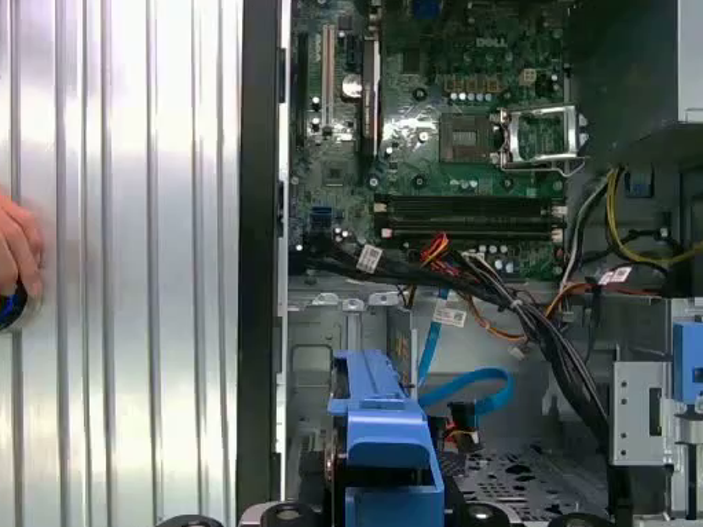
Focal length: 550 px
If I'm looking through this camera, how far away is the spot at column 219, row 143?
478 millimetres

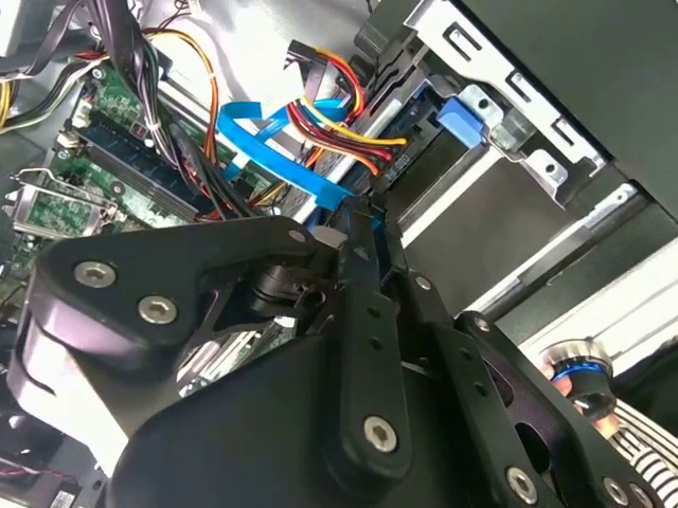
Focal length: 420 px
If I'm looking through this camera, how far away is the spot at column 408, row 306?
116 millimetres

